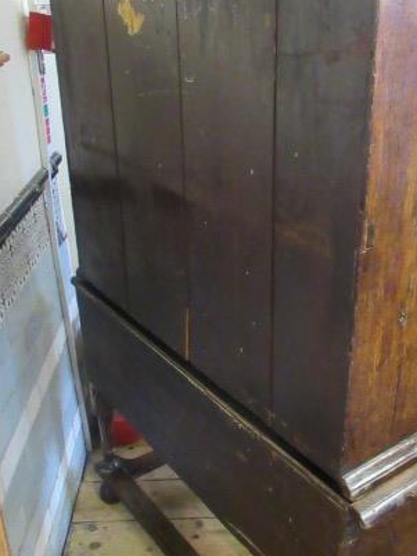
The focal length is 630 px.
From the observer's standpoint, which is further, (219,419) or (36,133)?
(36,133)

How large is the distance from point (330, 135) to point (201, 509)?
4.03 feet

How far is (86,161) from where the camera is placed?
1.11 metres

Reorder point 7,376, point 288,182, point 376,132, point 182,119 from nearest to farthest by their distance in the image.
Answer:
point 376,132 → point 288,182 → point 182,119 → point 7,376

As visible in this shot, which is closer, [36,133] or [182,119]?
[182,119]

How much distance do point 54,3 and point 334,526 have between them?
2.92ft

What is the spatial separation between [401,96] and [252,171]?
21 centimetres

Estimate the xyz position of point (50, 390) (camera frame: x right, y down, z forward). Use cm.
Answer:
(-35, 25, 146)

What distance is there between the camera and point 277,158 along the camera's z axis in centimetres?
68

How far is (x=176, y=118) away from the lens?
83 cm

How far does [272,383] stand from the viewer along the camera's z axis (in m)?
0.81

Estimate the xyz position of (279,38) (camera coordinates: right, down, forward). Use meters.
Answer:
(0.07, -0.24, 0.63)

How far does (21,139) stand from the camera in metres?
1.25

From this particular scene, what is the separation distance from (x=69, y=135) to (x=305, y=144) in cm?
61

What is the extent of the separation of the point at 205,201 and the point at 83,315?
563 mm

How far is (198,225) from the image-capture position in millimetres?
856

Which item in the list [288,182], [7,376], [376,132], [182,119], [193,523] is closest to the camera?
[376,132]

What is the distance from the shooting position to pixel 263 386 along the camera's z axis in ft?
2.72

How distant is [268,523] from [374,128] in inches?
23.5

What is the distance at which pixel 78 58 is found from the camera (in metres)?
1.03

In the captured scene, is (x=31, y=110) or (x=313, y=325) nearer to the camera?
(x=313, y=325)

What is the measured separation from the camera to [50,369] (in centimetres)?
146

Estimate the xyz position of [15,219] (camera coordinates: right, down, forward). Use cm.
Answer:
(-34, -10, 117)
